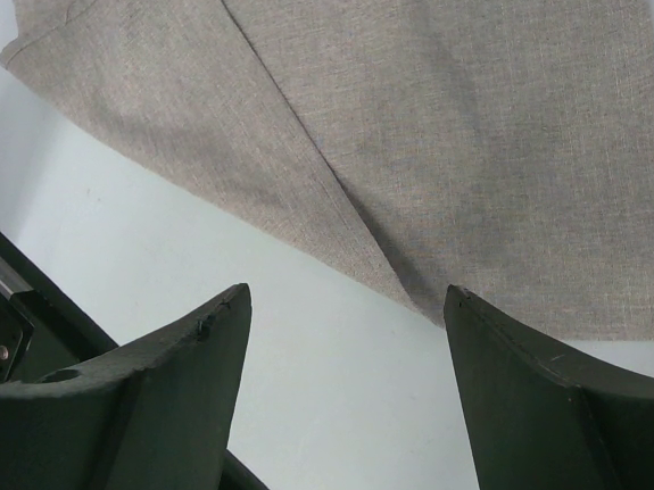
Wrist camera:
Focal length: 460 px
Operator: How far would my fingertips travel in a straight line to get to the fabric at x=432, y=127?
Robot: Estimated at 6.5 in.
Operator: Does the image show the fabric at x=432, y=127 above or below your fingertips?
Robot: The fabric at x=432, y=127 appears above the fingertips in the image.
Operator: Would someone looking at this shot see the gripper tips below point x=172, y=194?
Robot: Yes.
